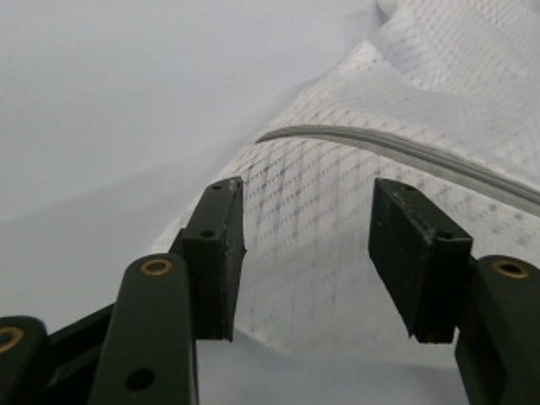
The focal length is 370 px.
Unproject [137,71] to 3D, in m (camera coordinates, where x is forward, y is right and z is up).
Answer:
(0.166, -0.060, 0.059)

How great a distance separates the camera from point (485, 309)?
0.064m

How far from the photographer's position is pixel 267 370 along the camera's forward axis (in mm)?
132

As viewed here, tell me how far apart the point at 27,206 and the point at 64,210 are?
12 millimetres

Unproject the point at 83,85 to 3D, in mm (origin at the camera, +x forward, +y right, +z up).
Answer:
(155, -79, 50)

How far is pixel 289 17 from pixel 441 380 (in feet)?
0.683

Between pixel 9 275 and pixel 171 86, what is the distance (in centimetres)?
10.0

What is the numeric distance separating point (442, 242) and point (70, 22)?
0.179m

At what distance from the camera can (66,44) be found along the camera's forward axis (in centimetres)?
16.0

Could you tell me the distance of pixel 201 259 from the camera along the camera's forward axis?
74mm

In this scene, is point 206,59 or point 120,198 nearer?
point 120,198

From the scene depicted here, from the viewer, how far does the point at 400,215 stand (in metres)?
0.085

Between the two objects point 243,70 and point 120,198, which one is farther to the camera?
point 243,70

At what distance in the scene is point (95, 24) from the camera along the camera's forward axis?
16.9cm

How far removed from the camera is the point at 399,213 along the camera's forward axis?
86mm

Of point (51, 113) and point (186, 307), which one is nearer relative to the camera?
point (186, 307)

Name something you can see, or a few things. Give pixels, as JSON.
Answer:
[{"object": "mesh", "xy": [319, 221]}]

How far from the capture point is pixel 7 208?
0.129 m
